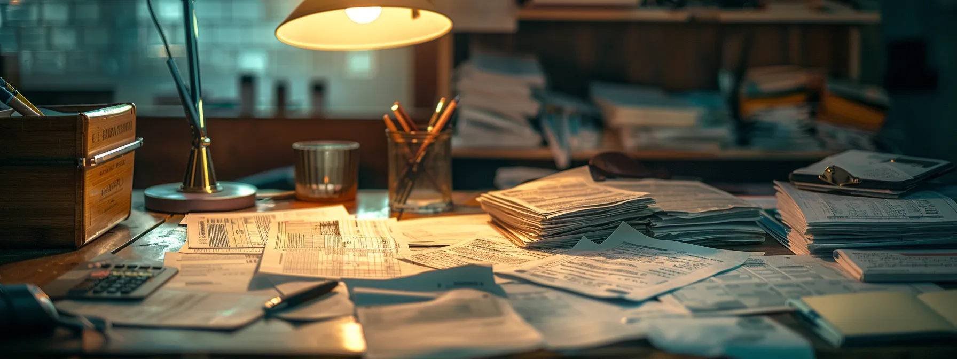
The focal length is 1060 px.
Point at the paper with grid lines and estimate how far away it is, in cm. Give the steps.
Pixel: (248, 226)
Edges: (187, 235), (345, 211)
Span in the image = sqrt((345 - 187)^2 + (235 - 211)^2) = 160 px
Physical span ≈ 20.3 cm
Distance = focal length * physical span / span in the image = 1060 * 20.3 / 160 = 134.5 cm
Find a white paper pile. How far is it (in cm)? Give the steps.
Pixel: (563, 210)
Edges: (483, 208), (653, 202)
Span in the image = sqrt((653 - 483)^2 + (208 - 202)^2) = 170 px
Physical span ≈ 21.1 cm
Distance = focal length * physical span / span in the image = 1060 * 21.1 / 170 = 131.6 cm
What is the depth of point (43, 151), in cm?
119.9
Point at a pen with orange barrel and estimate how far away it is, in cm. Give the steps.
Pixel: (424, 148)
Edges: (399, 202), (456, 96)
Span in the image = sqrt((456 - 399)^2 + (202 - 96)^2) = 120 px
Physical span ≈ 16.7 cm
Distance = focal length * physical span / span in the image = 1060 * 16.7 / 120 = 147.5 cm
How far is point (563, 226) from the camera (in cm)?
127.3
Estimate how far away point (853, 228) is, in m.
1.232
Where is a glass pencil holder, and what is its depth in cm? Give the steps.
Pixel: (419, 171)
Edges: (415, 131), (423, 212)
Span in the image = sqrt((423 - 415)^2 + (212 - 131)^2) = 81 px
Physical span ≈ 11.6 cm
Distance = focal length * physical span / span in the image = 1060 * 11.6 / 81 = 151.8 cm
